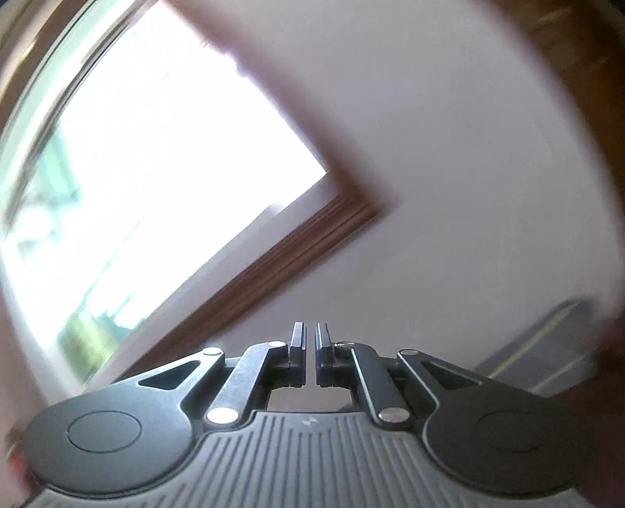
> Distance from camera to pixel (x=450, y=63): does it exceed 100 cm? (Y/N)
N
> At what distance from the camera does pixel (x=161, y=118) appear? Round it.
Looks like 58 cm.
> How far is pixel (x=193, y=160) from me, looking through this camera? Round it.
I'd estimate 58 cm.
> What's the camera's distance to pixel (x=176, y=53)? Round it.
56 cm from the camera.
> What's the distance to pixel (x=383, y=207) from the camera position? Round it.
I'd estimate 49 cm.
